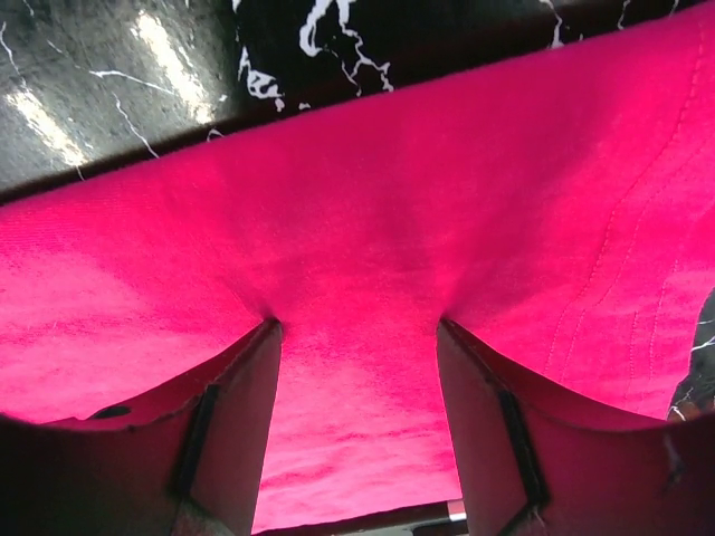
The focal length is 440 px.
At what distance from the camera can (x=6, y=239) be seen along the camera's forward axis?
11.4 centimetres

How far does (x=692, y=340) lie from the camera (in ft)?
0.527

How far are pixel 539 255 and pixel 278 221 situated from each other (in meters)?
0.075

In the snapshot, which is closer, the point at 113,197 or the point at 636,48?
the point at 636,48

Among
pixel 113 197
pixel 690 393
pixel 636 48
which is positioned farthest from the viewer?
pixel 690 393

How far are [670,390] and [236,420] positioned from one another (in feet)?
0.608

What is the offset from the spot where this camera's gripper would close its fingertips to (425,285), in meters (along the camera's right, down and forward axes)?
(0.021, -0.016, -0.015)

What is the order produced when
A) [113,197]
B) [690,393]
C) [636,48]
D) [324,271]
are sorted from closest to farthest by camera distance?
[636,48] → [113,197] → [324,271] → [690,393]

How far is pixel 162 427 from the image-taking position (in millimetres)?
64

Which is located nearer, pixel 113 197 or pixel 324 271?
pixel 113 197

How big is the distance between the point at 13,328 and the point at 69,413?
54 mm

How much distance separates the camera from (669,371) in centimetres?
17.4

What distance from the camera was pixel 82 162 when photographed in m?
0.104

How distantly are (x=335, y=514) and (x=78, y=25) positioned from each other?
0.969 feet

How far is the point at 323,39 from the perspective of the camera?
0.088 m

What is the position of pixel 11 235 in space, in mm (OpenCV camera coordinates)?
(-91, -10, 113)

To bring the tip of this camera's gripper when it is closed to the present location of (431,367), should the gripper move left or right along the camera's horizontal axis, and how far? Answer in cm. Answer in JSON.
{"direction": "right", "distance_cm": 2.8}

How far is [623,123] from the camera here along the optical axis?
98mm

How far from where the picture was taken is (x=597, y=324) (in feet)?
0.493

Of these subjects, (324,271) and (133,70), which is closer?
(133,70)

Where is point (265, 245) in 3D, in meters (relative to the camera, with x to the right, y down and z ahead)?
(-0.026, -0.008, 0.120)

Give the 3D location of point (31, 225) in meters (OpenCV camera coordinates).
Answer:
(-0.085, -0.012, 0.111)

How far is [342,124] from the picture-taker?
0.096m

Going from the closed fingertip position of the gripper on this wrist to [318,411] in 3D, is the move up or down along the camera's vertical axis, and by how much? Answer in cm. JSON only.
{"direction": "down", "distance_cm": 3.9}

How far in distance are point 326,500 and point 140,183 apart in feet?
0.747

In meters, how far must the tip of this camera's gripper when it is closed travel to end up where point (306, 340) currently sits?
0.018

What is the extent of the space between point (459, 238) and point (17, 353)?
150 mm
